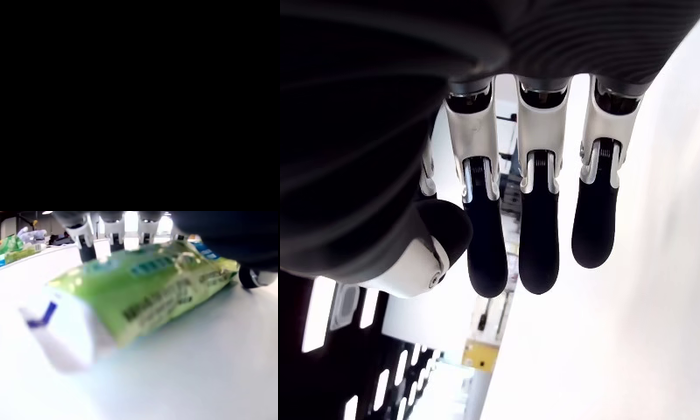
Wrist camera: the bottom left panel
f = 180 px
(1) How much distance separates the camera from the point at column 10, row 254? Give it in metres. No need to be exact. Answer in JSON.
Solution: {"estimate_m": 0.35}
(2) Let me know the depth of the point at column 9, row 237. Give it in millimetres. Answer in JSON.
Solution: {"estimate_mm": 400}
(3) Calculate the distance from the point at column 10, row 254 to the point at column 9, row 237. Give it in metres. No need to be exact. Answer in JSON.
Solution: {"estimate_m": 0.12}
